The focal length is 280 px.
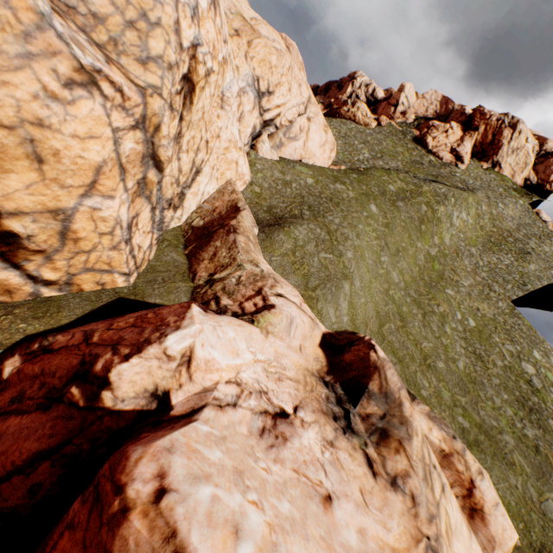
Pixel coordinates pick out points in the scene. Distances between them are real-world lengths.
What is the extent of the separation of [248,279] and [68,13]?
11.6 m

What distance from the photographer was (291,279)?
17.7m

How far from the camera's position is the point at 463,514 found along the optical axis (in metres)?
12.4

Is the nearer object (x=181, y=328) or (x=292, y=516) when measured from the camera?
(x=292, y=516)

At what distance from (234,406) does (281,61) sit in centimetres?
2531

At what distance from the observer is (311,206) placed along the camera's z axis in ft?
76.4

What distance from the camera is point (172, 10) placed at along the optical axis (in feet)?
31.9

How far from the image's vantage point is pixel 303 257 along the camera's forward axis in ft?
62.5

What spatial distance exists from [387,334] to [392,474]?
11250mm

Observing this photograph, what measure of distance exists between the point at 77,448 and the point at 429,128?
78279 mm

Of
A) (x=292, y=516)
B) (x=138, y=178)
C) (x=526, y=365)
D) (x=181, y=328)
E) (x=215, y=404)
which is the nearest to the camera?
(x=292, y=516)

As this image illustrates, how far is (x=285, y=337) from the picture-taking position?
13.6 m

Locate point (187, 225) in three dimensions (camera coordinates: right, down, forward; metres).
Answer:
(-5.81, -3.31, 18.12)

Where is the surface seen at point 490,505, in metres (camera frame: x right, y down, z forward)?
(9.56, 10.25, 12.36)

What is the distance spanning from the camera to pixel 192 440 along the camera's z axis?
6363mm

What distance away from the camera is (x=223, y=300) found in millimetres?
13914

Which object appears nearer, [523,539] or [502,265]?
[523,539]

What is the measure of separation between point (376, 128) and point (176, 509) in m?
71.1

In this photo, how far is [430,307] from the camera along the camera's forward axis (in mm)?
25484

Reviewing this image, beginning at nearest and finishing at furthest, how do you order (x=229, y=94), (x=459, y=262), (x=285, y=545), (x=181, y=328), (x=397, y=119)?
(x=285, y=545)
(x=181, y=328)
(x=229, y=94)
(x=459, y=262)
(x=397, y=119)

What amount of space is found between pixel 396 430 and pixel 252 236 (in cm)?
1286

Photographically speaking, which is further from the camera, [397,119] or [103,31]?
[397,119]

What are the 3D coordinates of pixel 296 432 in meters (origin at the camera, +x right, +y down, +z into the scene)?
(0.70, 5.35, 9.48)
